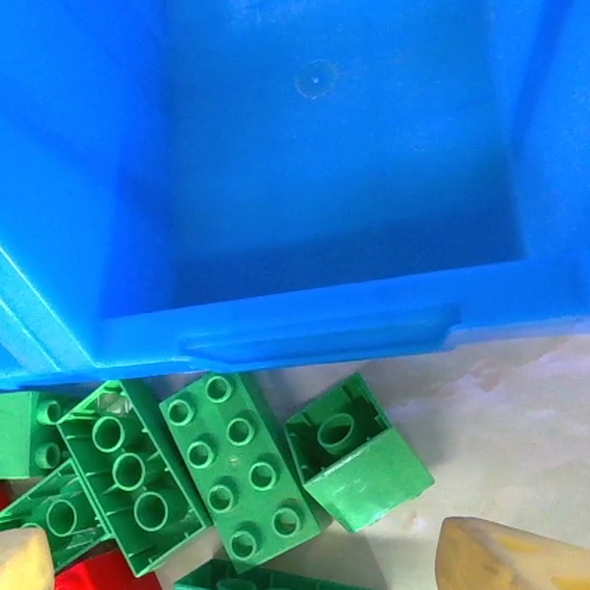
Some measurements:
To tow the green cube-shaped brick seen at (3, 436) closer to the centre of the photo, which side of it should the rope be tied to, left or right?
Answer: Right
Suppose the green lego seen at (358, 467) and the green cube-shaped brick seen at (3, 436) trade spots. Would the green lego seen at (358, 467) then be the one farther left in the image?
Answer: Yes
